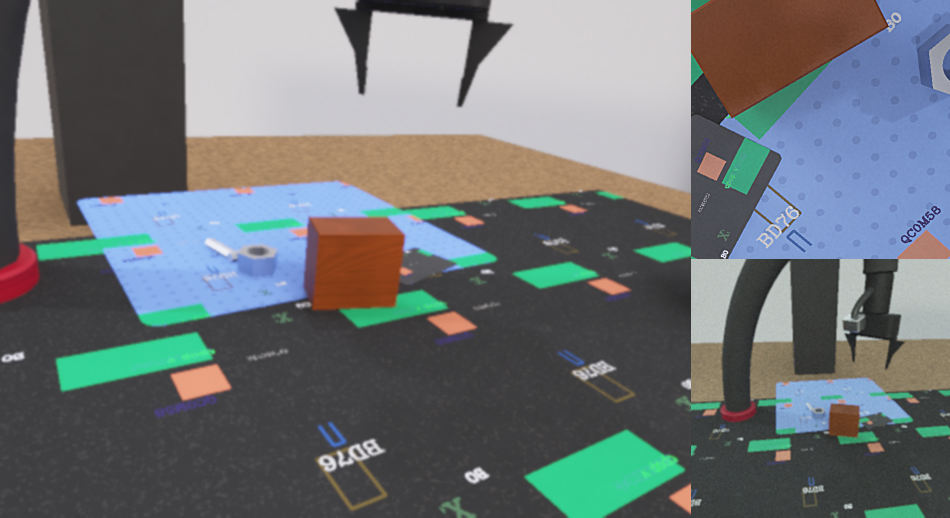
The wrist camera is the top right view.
Is it pixel (x=738, y=218) or the block located at (x=778, y=29) that's farther from the camera?
A: pixel (x=738, y=218) B: the block located at (x=778, y=29)
A
Need the camera-distance difference: pixel (x=922, y=215) minus pixel (x=815, y=4).
A: 19.4 cm B: 9.8 cm
B
what's the real distance the card located at (x=706, y=197) to the block located at (x=778, y=29)
A: 21.3 cm B: 6.5 cm C: 3.6 cm D: 11.8 cm
D
Depth estimate for the card located at (x=706, y=197), please.
A: 25.2 cm B: 16.0 cm C: 10.1 cm
A
Length of the straight line joining pixel (x=715, y=201) and pixel (x=815, y=4)?
A: 8.1 cm B: 12.9 cm
B
From where this photo was taken, how far away is pixel (x=703, y=98)?
A: 44.5 cm B: 152.0 cm C: 82.3 cm D: 24.1 cm
D
